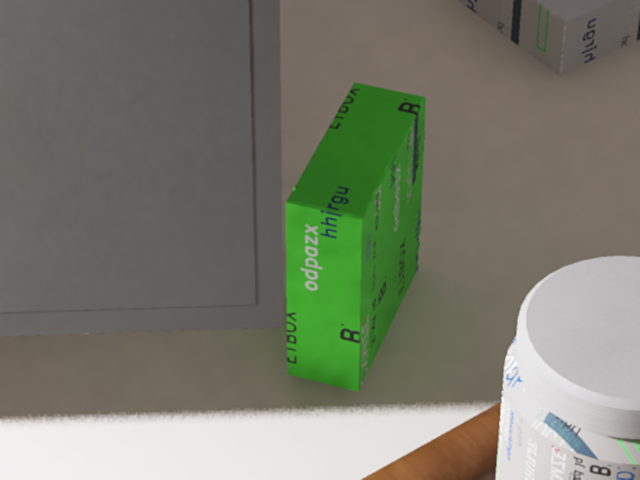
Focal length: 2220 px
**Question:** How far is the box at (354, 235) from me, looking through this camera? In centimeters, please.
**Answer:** 76.3

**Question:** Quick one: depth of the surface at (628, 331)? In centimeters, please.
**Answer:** 61.9

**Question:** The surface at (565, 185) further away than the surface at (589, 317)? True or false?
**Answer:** true

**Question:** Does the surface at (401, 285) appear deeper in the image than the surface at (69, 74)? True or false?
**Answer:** true

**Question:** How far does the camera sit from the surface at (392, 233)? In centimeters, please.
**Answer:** 80.7

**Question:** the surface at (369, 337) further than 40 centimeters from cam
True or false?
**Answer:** true

